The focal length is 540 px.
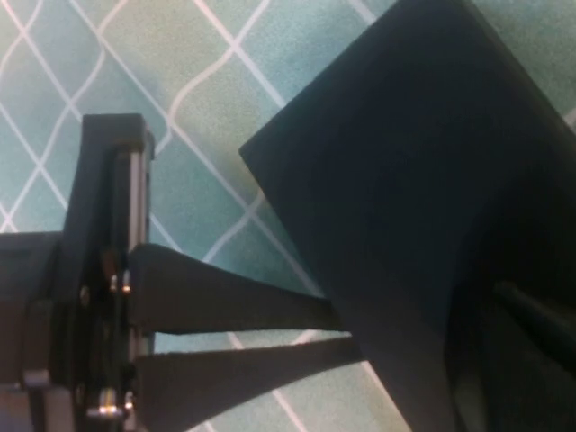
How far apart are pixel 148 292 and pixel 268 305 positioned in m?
0.04

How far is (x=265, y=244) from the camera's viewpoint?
20.8 centimetres

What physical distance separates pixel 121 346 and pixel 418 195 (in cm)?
9.4

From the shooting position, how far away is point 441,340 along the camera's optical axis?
151mm

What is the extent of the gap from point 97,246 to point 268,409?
0.10 meters

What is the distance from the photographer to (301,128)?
0.17 m

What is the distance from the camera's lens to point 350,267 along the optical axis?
163mm

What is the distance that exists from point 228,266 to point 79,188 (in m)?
0.08

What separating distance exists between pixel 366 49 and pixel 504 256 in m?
0.07

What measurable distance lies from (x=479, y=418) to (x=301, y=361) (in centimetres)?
7.9

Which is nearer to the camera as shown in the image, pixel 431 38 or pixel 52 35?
pixel 431 38

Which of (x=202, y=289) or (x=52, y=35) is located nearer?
(x=202, y=289)

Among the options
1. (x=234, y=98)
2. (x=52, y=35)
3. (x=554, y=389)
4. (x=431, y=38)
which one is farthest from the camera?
(x=52, y=35)

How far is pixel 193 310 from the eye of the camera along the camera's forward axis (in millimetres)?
165

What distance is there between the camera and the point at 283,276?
0.21 metres

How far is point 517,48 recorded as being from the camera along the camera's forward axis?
153 millimetres

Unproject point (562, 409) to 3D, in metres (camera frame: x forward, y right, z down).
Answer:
(0.074, 0.037, 0.025)

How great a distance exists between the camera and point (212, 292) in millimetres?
169

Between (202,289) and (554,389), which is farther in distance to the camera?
(202,289)

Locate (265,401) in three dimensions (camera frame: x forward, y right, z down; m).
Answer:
(0.217, -0.008, 0.069)

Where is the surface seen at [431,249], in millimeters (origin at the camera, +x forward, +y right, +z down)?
(150, 40, 6)

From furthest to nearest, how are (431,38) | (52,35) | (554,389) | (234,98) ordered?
(52,35)
(234,98)
(431,38)
(554,389)

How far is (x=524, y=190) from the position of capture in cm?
13.6
